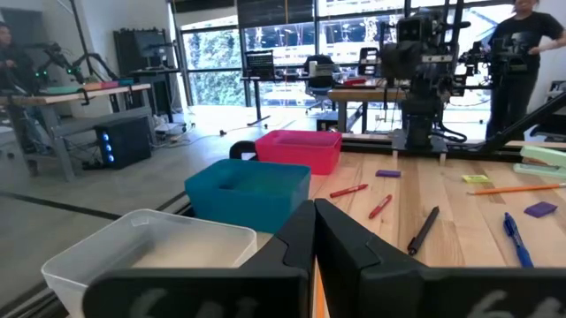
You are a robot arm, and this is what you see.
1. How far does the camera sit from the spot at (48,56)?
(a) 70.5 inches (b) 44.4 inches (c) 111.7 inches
(c)
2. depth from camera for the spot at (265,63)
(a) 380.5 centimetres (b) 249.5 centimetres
(a)
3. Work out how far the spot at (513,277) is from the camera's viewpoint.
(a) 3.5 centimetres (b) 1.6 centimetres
(a)
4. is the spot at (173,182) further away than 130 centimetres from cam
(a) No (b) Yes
(b)
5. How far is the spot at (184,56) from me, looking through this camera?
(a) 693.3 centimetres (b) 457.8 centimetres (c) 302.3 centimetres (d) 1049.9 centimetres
(b)
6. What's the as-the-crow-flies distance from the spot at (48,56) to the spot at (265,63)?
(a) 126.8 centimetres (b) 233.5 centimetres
(b)
